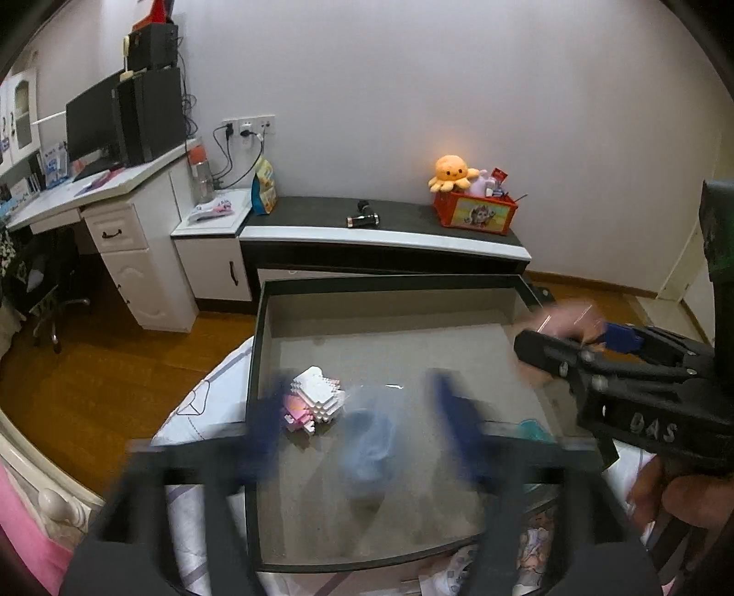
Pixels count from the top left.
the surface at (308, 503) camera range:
165mm
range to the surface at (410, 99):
934mm
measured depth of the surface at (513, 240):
1107mm
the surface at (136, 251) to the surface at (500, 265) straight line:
1426mm
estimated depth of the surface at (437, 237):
1046mm
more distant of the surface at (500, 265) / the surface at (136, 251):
The surface at (500, 265)
